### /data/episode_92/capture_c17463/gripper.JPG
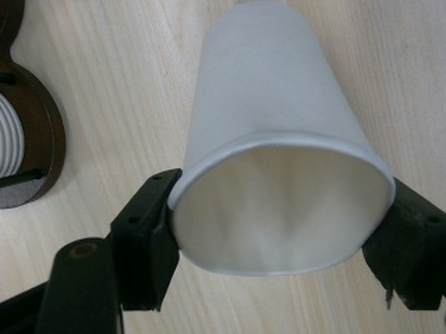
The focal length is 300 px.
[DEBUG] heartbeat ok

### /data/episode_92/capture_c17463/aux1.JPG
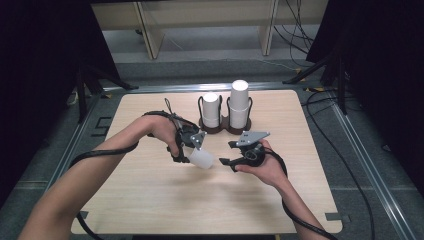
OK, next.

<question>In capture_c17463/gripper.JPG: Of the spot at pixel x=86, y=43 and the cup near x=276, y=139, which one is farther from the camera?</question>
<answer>I'd go with the spot at pixel x=86, y=43.</answer>
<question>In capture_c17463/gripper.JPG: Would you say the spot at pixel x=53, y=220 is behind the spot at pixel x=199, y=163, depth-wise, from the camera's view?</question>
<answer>Yes</answer>
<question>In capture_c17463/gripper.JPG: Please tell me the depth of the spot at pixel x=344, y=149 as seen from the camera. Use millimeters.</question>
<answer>Roughly 60 mm.</answer>
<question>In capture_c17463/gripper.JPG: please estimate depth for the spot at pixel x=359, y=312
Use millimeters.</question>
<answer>Looks like 196 mm.</answer>
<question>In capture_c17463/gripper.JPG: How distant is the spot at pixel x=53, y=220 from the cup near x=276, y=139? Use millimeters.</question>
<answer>It comes to 230 mm.</answer>
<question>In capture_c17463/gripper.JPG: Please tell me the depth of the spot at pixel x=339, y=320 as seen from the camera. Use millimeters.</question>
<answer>Its depth is about 200 mm.</answer>
